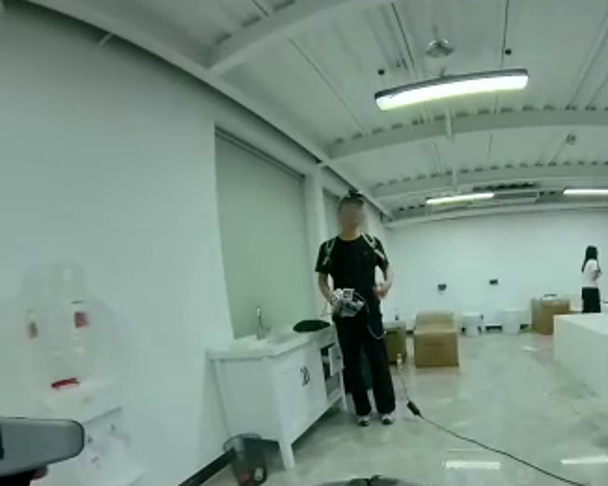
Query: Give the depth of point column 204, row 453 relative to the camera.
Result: 1.46m.
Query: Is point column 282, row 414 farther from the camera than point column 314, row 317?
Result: No.
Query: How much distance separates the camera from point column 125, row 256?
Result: 1.50m.
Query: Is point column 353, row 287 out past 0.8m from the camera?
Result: Yes.
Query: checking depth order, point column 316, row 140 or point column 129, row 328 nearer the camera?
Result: Point column 129, row 328.
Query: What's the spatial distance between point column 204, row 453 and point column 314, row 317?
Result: 2.11m.
